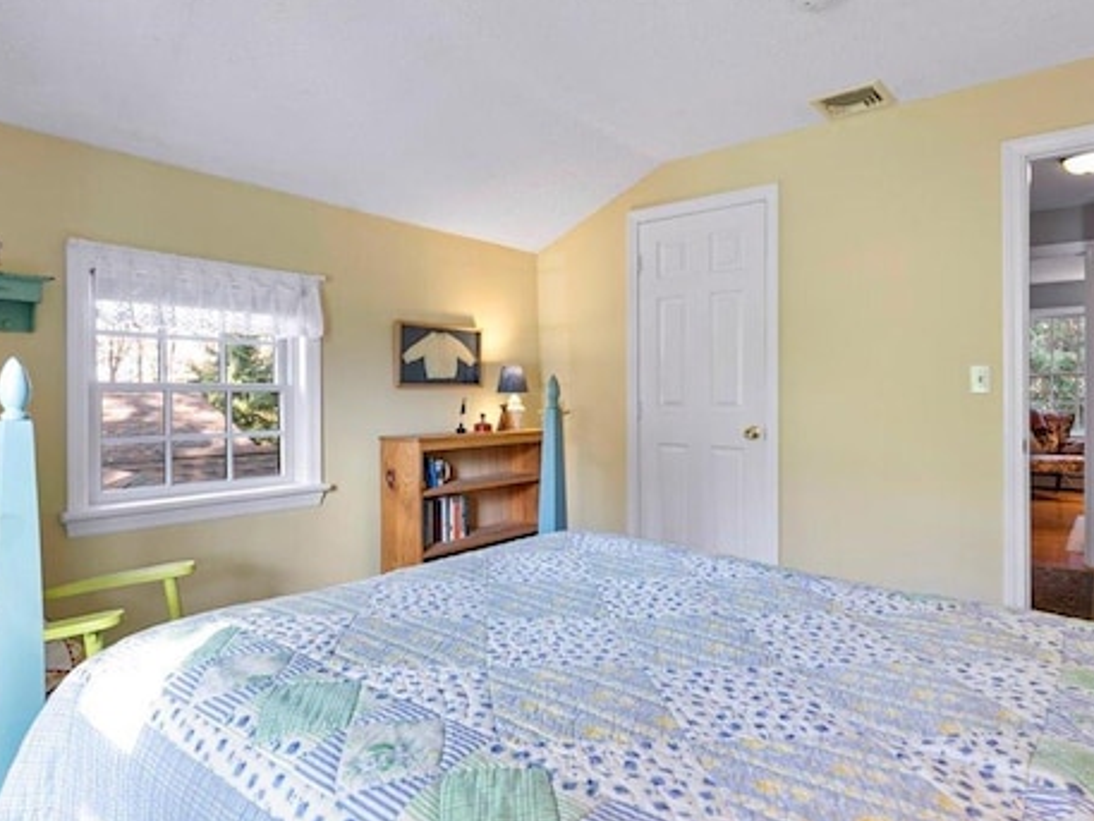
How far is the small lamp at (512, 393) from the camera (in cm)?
391.2
